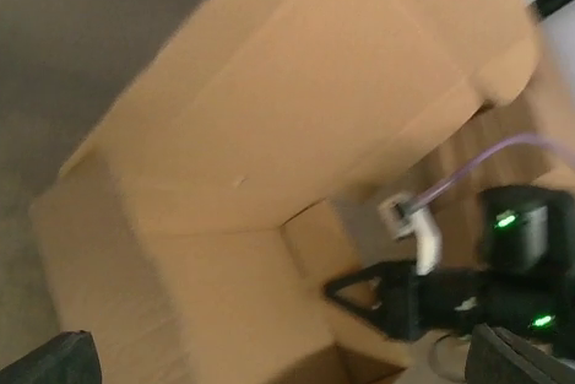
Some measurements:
[request] Sideways and up-down adjustment to point the claw at the box at pixel (337, 55)?
(A) right by 3.2 cm; up by 2.1 cm (B) right by 3.2 cm; down by 2.1 cm (C) left by 3.2 cm; up by 2.1 cm (D) left by 3.2 cm; down by 2.1 cm
[reply] A
[request] how far do the fingers have to go forward to get to the box at pixel (337, 55)
(A) 10.8 cm (B) 21.2 cm
[reply] B
